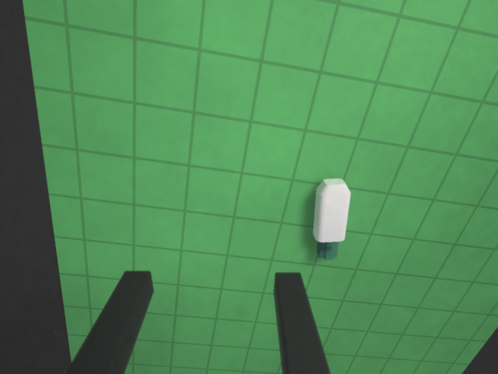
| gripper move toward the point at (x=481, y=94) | right 13.9 cm, up 5.4 cm and forward 8.2 cm |
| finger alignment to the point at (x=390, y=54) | right 8.5 cm and up 7.4 cm |
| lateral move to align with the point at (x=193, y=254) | left 2.3 cm |
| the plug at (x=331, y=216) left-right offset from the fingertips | right 6.2 cm |
